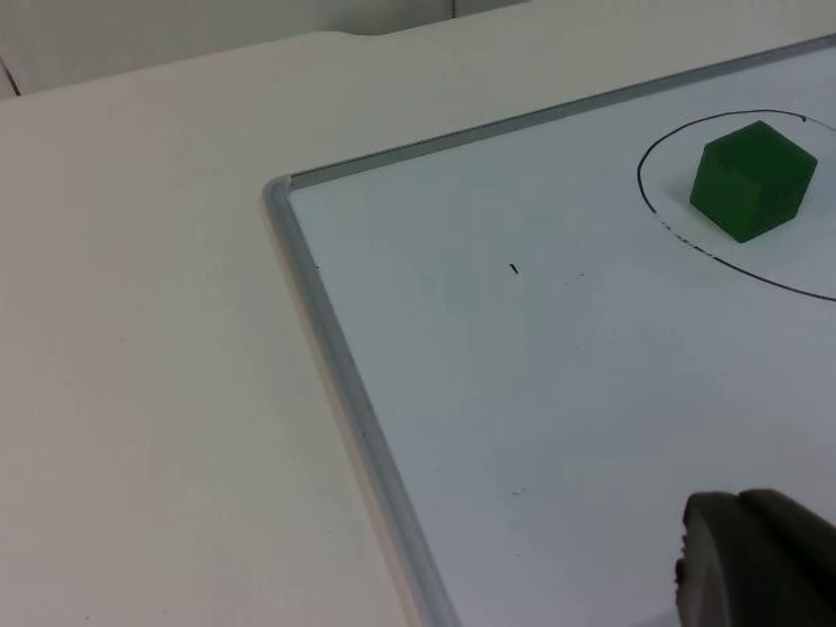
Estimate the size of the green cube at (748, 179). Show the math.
Real size ≈ 7.7 cm
Edges: (704, 149), (796, 213)
Apparent size = √((796 − 704)² + (213 − 149)²) = 112 px
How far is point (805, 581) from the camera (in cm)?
9.1
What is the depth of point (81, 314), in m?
0.51
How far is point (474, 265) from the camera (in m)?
0.53
